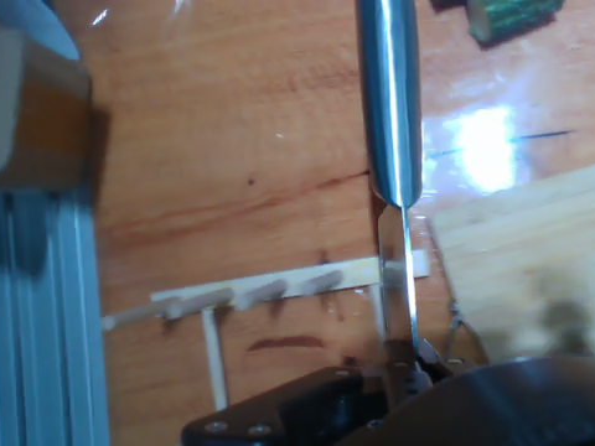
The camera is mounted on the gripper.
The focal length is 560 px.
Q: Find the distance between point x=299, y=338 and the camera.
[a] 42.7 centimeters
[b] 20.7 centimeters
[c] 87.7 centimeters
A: a
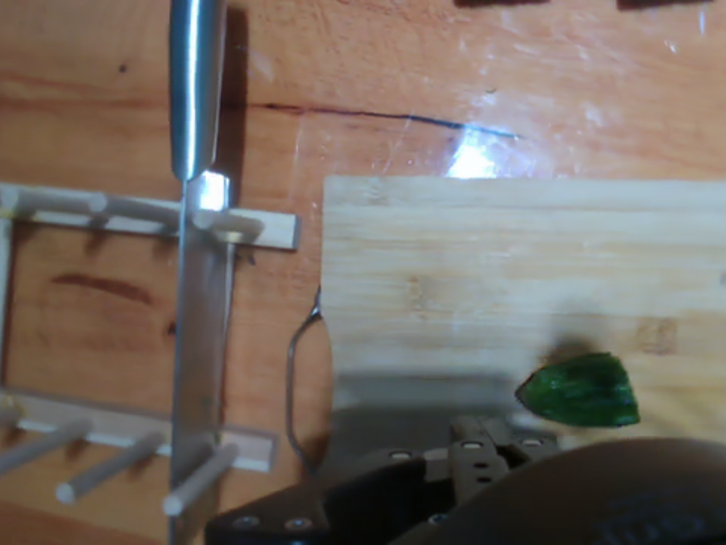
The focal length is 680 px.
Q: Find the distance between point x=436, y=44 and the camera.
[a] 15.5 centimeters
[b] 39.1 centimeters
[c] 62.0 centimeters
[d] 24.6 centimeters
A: b
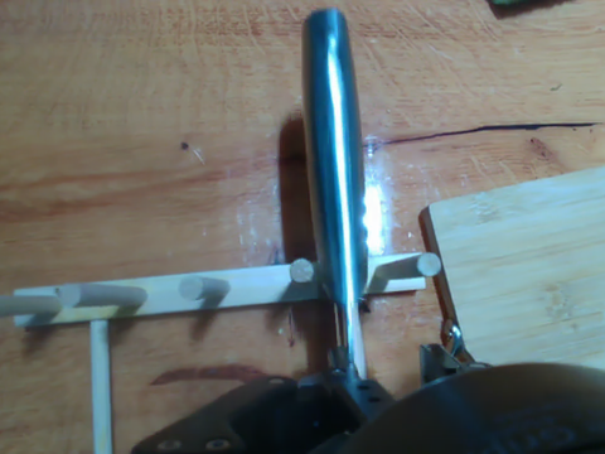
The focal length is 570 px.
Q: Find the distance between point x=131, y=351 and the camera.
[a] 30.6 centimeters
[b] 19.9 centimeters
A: a
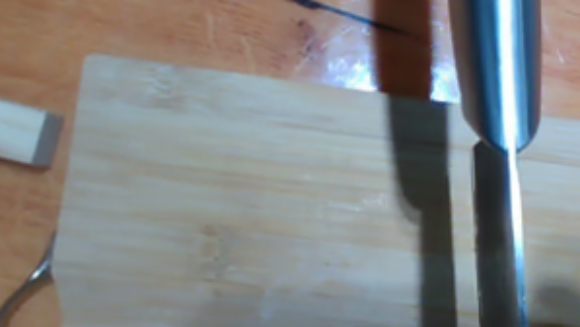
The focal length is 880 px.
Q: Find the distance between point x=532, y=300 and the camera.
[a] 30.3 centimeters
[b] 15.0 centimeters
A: a
